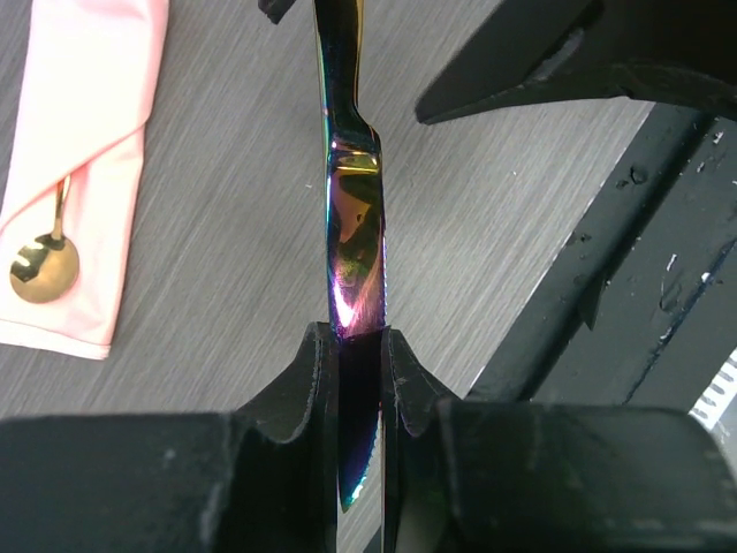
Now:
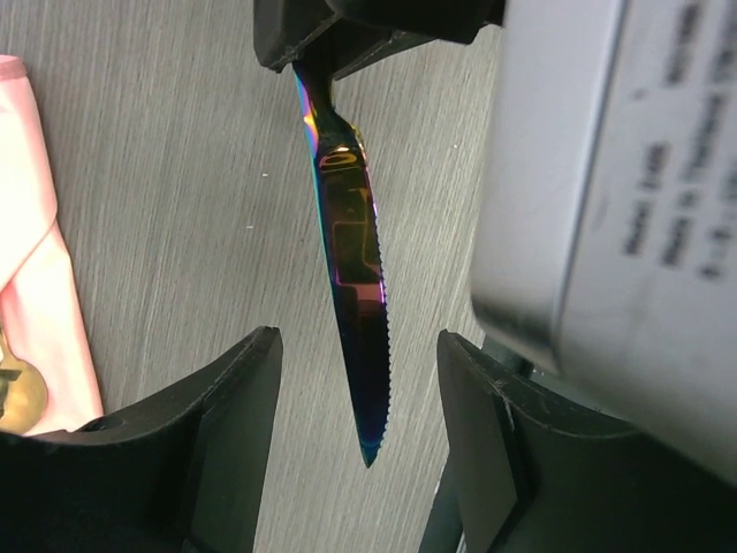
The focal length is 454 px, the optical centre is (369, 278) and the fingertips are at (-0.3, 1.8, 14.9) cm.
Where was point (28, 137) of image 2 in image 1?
[151, 46]
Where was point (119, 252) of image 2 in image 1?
[186, 171]
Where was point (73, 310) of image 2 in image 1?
[127, 208]
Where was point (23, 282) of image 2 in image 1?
[96, 169]
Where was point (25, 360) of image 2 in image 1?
[70, 239]
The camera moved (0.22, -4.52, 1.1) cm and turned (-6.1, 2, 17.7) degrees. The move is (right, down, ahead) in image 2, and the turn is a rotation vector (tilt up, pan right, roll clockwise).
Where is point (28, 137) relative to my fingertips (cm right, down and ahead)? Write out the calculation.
Match in image 1: (151, 46)
Lens distortion: small
Without the rotation = (151, 46) rotated by (6.1, -2, -17.7) degrees = (46, 65)
Parallax in y = 65 − 137 = -72 px
Pixels from centre = 65 − 278 = -213 px
Depth = (focal length × move down − pixels from centre × move ahead) ÷ parallax = (454 × (-4.52) − (-213) × 1.1) ÷ (-72) = (-2052.08 − (-234.3)) ÷ (-72) = -1817.78 ÷ (-72) = 25.2 cm
Right of the camera ≈ -19.2 cm
Down from the camera ≈ -8.0 cm
Offset = (right, down, depth) − fingertips = (-19.2, -8.0, 25.2) − (-0.3, 1.8, 14.9) = (-18.9, -9.8, 10.3) cm
Between the fingers? no
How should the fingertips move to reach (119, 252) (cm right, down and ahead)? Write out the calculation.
Match in image 1: (186, 171)
Lens distortion: small
Without the rotation = (186, 171) rotated by (6.1, -2, -17.7) degrees = (130, 184)
Parallax in y = 184 − 252 = -68 px
Pixels from centre = 184 − 278 = -94 px
Depth = (focal length × move down − pixels from centre × move ahead) ÷ parallax = (454 × (-4.52) − (-94) × 1.1) ÷ (-68) = (-2052.08 − (-103.4)) ÷ (-68) = -1948.68 ÷ (-68) = 28.7 cm
Right of the camera ≈ -16.0 cm
Down from the camera ≈ -1.7 cm
Offset = (right, down, depth) − fingertips = (-16.0, -1.7, 28.7) − (-0.3, 1.8, 14.9) = (-15.7, -3.5, 13.8) cm
Between the fingers? no
